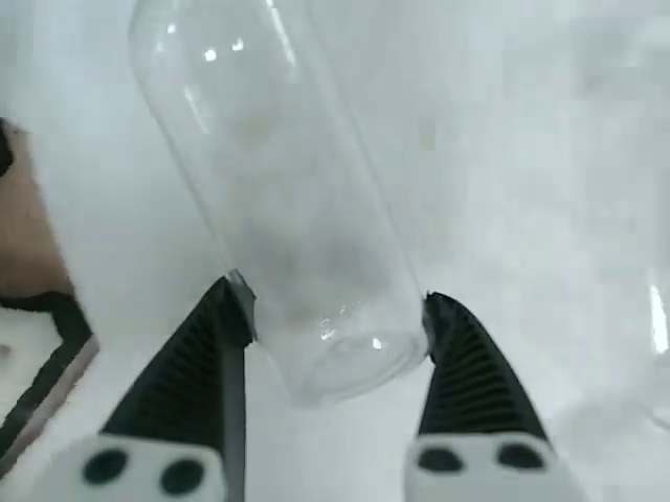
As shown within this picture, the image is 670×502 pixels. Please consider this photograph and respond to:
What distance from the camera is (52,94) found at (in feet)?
0.500

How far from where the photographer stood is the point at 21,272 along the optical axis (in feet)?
0.509

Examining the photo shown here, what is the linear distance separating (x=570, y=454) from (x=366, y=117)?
0.128 metres

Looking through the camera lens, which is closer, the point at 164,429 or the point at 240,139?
the point at 164,429

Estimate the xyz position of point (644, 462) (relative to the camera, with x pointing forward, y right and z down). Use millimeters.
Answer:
(154, 97, 69)

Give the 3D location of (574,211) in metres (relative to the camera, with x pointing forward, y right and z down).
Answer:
(0.149, 0.072, -0.012)

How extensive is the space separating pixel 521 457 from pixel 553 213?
94 millimetres

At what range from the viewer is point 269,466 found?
0.528ft

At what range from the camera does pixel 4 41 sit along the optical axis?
0.496 feet

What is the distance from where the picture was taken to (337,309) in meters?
0.151

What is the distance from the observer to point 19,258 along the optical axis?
0.508 ft

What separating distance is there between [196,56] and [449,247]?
0.098 metres

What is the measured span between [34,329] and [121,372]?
0.097ft

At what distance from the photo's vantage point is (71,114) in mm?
153

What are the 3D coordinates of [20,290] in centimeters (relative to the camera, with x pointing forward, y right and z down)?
(15.5, -10.7, 1.3)

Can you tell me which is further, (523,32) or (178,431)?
(523,32)

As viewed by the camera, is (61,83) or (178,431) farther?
(61,83)

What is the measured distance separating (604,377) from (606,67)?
9.8 cm

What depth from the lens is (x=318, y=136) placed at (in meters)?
0.149

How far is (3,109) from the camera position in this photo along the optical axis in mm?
152
